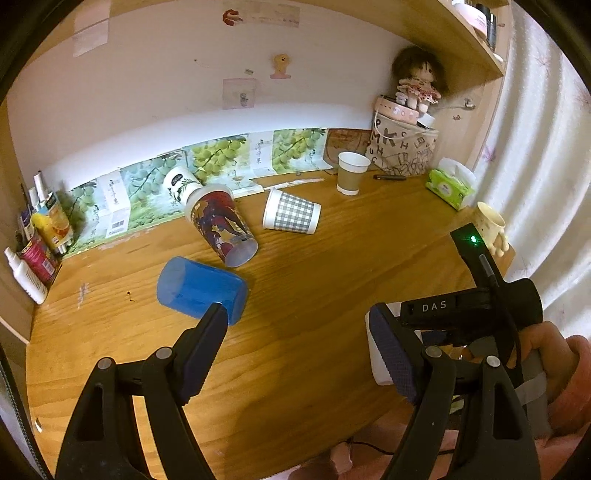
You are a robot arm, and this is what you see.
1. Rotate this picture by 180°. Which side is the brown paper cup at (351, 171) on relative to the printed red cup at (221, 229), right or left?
left
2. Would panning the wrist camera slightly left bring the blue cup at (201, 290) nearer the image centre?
yes
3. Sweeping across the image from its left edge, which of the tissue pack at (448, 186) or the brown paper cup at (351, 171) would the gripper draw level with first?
the brown paper cup
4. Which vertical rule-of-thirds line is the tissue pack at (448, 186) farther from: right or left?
left
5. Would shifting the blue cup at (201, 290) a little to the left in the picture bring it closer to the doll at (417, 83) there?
no
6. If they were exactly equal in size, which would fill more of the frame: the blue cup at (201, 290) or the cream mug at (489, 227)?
the blue cup
